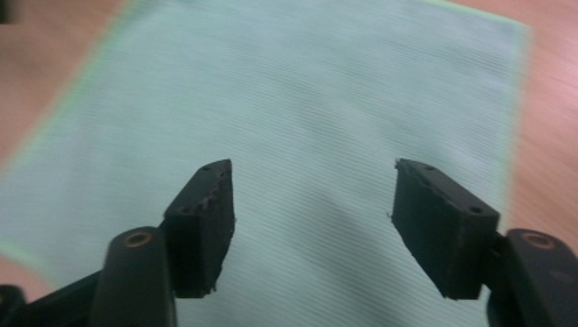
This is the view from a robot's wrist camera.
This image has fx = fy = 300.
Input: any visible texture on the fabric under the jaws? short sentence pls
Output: It has fine ribbed lines running across it.
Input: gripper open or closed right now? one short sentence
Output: The gripper is open.
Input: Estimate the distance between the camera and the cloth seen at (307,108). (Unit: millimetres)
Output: 168
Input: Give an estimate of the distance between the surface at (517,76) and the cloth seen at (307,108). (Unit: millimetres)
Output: 125
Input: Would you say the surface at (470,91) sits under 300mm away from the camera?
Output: Yes
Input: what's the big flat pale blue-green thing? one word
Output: Cloth
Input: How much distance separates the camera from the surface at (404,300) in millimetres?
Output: 125
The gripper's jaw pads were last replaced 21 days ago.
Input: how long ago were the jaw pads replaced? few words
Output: 21 days ago
